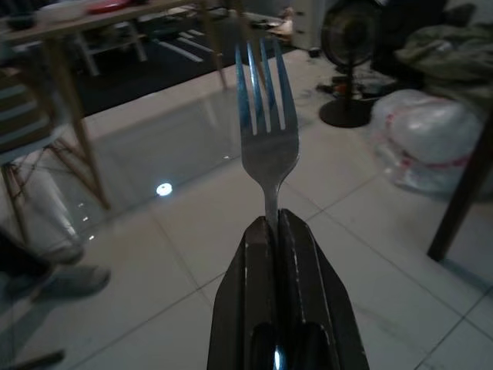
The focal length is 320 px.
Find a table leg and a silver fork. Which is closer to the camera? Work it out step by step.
Table leg: pixel (60, 72), depth ~ 117.6 cm
Silver fork: pixel (269, 152), depth ~ 12.3 cm
Comparison: 12.3 < 117.6
Closer to the camera: silver fork
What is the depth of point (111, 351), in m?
0.88
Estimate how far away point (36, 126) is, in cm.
102.3
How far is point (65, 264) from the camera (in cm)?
110.8
